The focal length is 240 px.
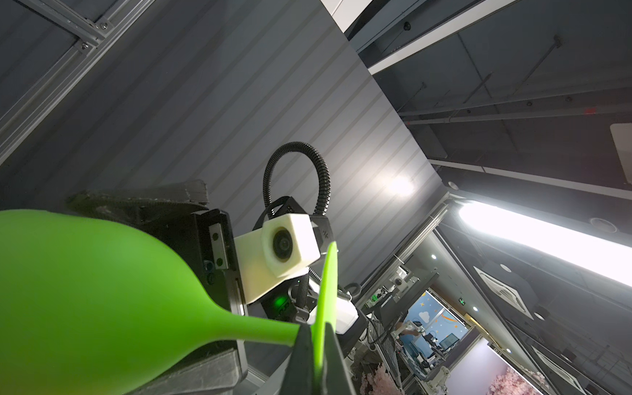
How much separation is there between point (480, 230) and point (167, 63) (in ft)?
3.35

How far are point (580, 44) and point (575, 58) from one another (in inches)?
4.13

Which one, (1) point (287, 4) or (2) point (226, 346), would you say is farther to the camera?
(1) point (287, 4)

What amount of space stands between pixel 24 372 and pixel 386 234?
2.914 feet

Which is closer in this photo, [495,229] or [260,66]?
[260,66]

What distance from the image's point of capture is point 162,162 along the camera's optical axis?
66.0cm

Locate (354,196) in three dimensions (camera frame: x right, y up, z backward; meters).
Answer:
(0.128, 0.004, -0.823)

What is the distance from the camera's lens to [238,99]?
2.209 feet

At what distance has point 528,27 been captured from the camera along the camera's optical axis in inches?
84.01

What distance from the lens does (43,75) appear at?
0.54 meters

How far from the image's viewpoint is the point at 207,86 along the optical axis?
2.127 feet

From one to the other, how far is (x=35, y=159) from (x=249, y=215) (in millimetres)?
530

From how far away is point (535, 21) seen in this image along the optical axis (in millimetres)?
2068

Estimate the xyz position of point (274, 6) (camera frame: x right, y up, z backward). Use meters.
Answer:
(-0.111, 0.474, -0.648)

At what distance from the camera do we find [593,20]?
1.79 metres

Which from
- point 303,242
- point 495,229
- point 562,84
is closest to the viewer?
point 303,242

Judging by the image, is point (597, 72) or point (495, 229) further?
point (597, 72)

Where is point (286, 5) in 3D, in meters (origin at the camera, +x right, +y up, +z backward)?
(-0.080, 0.481, -0.654)

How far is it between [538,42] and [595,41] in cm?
37.6

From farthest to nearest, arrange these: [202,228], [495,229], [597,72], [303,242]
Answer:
1. [597,72]
2. [495,229]
3. [202,228]
4. [303,242]

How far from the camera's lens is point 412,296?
77.9cm

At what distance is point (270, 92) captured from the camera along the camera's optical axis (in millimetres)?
689

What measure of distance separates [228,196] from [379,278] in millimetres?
590
